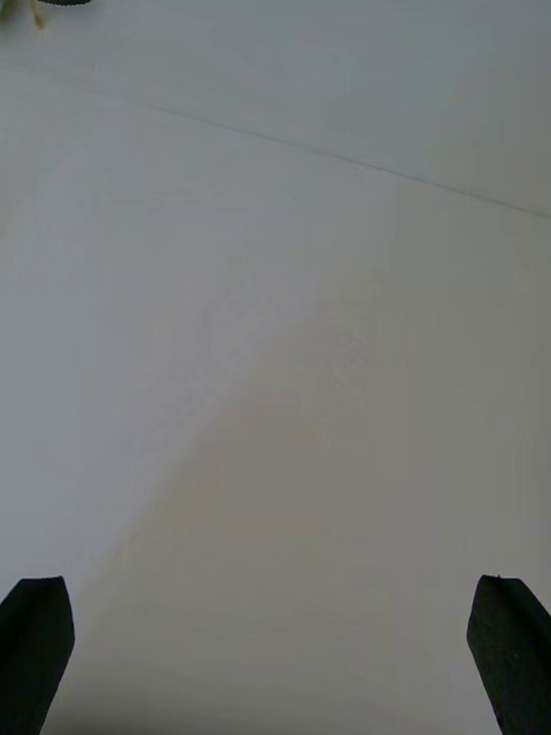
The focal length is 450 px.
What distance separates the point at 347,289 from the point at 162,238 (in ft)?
0.51

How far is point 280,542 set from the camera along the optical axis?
0.35 m

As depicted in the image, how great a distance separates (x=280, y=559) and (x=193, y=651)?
9.6cm

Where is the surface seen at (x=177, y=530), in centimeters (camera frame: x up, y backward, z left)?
(-12.6, -34.8, 7.4)

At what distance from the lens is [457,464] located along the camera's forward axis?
1.175 feet

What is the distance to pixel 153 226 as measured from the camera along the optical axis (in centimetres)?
36.1

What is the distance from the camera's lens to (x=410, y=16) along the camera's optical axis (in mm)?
379

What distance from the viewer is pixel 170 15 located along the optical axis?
0.37m

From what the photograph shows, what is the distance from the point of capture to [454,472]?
14.08 inches

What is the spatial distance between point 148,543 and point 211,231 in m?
0.25

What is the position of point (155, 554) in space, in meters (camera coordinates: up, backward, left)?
(-0.144, -0.346, 0.091)

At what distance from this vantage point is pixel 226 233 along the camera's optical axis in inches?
14.29

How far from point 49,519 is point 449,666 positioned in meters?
0.33

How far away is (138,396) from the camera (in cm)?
35.3

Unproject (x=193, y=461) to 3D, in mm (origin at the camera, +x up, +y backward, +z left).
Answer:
(-73, -351, 62)

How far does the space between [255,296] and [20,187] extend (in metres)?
0.21

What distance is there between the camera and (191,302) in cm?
35.9

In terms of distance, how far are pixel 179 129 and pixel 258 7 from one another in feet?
0.41
